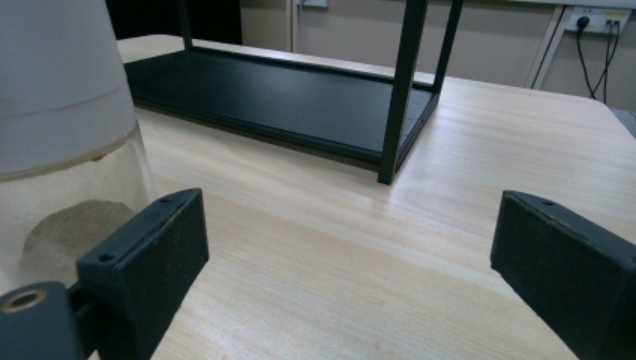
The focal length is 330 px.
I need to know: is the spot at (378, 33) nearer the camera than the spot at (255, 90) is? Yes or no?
no
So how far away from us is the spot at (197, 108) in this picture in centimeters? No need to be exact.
32 cm
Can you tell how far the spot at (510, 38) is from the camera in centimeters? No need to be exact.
119 cm
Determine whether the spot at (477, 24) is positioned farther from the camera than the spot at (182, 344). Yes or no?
yes
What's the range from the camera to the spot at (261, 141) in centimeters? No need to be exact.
29 cm
